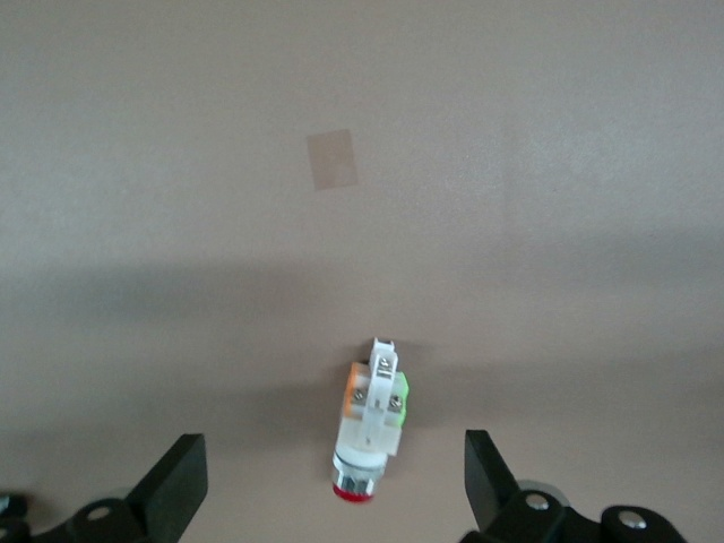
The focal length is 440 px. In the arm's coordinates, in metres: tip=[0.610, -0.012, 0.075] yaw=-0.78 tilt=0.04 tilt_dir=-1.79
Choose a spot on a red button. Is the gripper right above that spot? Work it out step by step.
Red button: at (372, 421)
Where the gripper would land: (344, 368)
Error right in the picture ≈ 0.014 m
Error up in the picture ≈ -0.017 m
Picture right, in the arm's axes = (cos(yaw), sin(yaw)) = (cos(-0.78), sin(-0.78)) = (0.711, -0.703)
Picture up, in the arm's axes = (-sin(yaw), cos(yaw)) = (0.703, 0.711)
Move = error right × picture right + error up × picture up = 0.014 × (0.711, -0.703) + (-0.017) × (0.703, 0.711) = (-0.002, -0.022) m
Goal = tip + move = (0.610, -0.012) + (-0.002, -0.022) = (0.608, -0.034) m
Length of the move = √((-0.002)² + (-0.022)²) = 0.022 m
Lined up (within 0.02 m)? 0.022 ≥ 0.02, so no
